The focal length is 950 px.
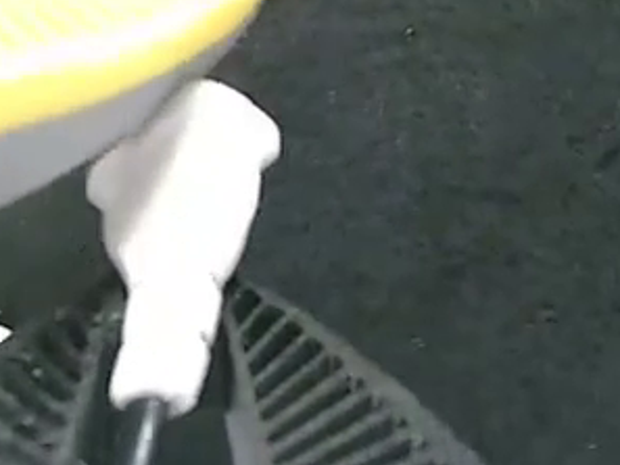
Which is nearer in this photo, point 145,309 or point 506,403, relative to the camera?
point 145,309

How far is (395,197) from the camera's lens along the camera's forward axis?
0.665 feet

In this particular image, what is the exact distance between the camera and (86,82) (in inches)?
3.51

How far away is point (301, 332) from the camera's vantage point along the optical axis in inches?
4.46

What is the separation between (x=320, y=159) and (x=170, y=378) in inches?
4.05

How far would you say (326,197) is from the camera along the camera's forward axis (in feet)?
0.661

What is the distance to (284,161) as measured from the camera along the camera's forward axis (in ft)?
0.665

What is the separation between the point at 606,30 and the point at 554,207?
0.146 ft

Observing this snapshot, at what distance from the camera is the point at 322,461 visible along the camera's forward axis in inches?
3.70

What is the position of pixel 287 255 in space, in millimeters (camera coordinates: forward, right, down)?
(198, -5, 5)

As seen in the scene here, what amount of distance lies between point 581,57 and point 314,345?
13.0 centimetres

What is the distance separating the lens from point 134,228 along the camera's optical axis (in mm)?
114

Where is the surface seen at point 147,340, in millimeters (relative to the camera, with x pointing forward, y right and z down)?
(108, -19, 12)

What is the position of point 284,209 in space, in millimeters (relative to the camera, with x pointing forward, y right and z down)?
(200, -5, -5)

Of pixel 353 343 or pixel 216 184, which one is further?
pixel 353 343

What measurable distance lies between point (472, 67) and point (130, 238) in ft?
0.392

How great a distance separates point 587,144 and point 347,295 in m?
0.062

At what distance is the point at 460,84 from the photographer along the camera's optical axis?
0.690 feet

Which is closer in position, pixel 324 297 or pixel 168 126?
pixel 168 126

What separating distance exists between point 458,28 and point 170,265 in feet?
0.407

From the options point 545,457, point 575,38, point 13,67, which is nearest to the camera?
point 13,67

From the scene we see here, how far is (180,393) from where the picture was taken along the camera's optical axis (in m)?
0.108

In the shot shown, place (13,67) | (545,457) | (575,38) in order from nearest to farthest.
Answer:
(13,67), (545,457), (575,38)
